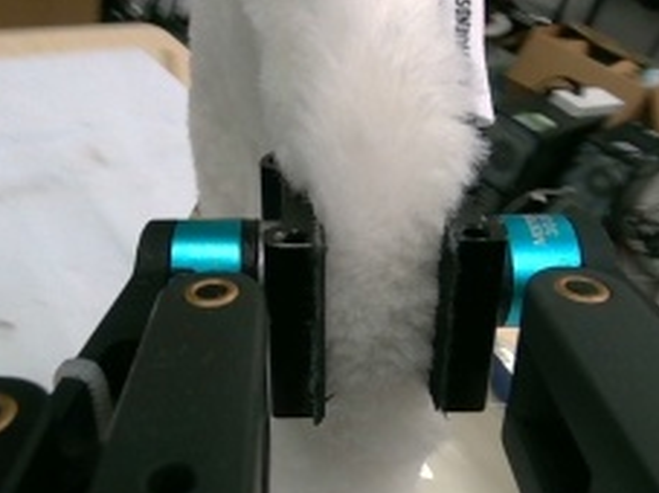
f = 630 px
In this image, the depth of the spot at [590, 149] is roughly 1578 millimetres.
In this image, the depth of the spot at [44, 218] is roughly 403 millimetres.
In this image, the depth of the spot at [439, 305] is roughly 95 millimetres.
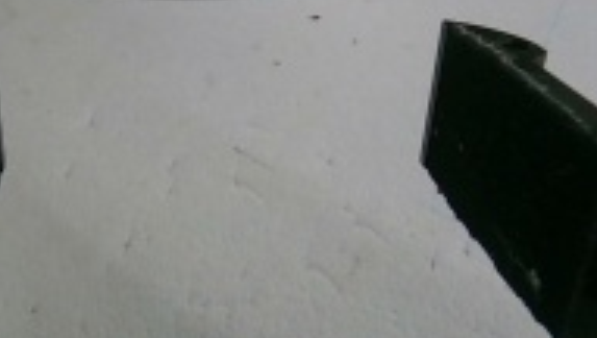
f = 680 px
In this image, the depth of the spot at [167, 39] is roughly 212 millimetres.
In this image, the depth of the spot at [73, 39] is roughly 205 millimetres.
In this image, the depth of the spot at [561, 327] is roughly 94 millimetres.
